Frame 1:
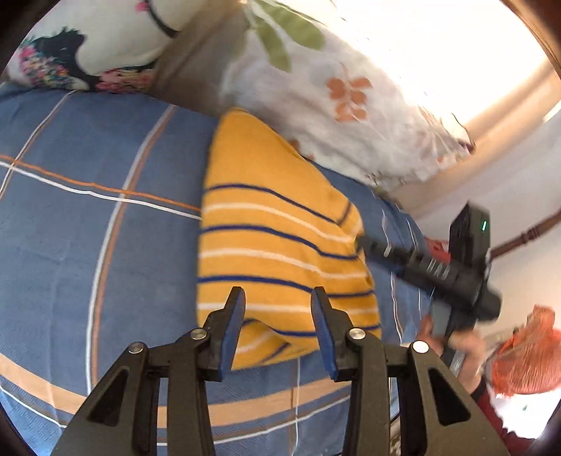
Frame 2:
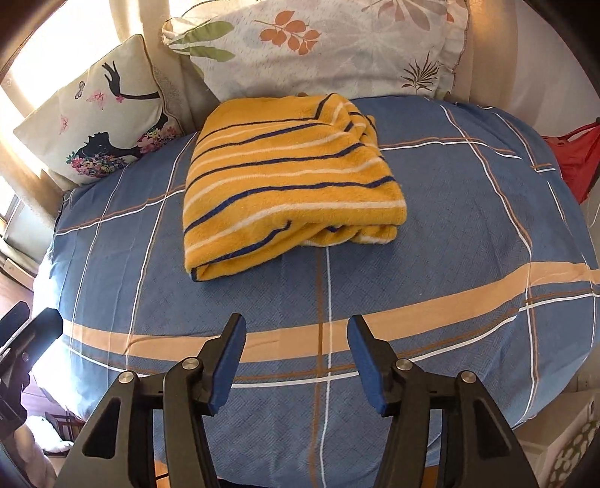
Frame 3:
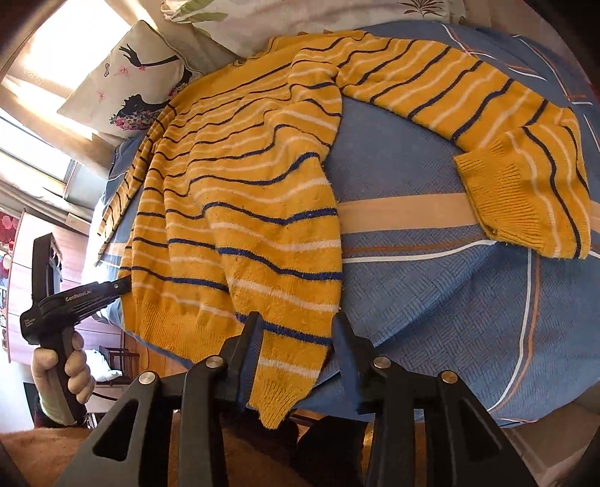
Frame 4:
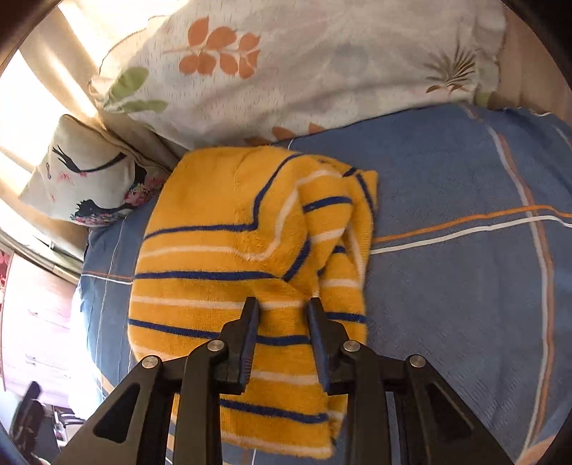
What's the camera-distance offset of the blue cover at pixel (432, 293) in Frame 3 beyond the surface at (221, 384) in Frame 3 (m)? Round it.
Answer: 0.05
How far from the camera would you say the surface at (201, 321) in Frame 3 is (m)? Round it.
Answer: 0.18
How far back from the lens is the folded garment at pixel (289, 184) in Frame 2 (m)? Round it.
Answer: 0.17
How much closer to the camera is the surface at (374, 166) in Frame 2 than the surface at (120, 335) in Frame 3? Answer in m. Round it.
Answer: 1.32
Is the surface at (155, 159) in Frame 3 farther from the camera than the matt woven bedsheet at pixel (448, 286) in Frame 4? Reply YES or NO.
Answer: YES.
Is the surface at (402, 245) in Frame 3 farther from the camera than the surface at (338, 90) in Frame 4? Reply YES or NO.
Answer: NO.
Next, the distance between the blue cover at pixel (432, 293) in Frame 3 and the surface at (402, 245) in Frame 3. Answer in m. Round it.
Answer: 0.04
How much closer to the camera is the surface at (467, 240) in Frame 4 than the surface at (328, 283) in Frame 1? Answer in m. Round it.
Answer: 0.09
